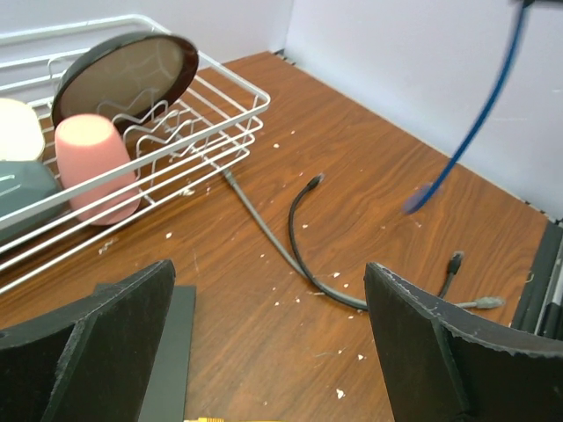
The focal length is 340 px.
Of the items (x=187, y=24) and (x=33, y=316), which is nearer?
(x=33, y=316)

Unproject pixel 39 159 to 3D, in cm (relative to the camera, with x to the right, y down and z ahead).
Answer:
(-29.0, -6.3, 39.6)

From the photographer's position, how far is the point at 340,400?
1.115ft

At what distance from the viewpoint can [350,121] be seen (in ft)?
2.27

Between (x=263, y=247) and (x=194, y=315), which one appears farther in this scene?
(x=263, y=247)

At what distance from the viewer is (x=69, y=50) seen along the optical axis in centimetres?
51.0

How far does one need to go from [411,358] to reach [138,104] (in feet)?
1.63

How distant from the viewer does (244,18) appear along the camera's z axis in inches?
28.52

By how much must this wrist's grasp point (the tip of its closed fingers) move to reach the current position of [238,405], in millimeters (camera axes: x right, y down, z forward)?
(-37, 156, 171)

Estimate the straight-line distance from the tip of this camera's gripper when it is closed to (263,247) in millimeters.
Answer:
298

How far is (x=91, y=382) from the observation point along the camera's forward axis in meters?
0.09

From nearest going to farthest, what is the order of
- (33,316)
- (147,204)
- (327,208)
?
(33,316) < (147,204) < (327,208)

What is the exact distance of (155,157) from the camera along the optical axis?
14.27 inches

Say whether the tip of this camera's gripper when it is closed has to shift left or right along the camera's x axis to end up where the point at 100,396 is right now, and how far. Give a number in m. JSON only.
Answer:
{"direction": "left", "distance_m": 0.041}

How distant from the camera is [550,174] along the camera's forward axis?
63.1cm

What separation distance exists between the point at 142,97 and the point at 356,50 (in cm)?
50.3

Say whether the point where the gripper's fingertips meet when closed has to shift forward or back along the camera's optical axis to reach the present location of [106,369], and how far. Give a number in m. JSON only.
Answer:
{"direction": "back", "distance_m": 0.056}

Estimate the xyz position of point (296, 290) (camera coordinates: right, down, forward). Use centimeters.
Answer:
(1.1, 9.2, 41.3)

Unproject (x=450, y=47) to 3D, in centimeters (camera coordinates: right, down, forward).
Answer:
(30.9, -31.3, 64.0)

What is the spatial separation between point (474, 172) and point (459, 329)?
26.68 inches

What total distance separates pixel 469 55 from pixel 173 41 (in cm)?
52.7

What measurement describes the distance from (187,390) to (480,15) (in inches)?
28.24

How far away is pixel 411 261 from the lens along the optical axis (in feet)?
1.57

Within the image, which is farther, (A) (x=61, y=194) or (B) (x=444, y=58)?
(B) (x=444, y=58)

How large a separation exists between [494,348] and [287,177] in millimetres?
492

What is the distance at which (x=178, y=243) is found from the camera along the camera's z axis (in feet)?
1.39

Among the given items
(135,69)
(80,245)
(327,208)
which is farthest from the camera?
(327,208)
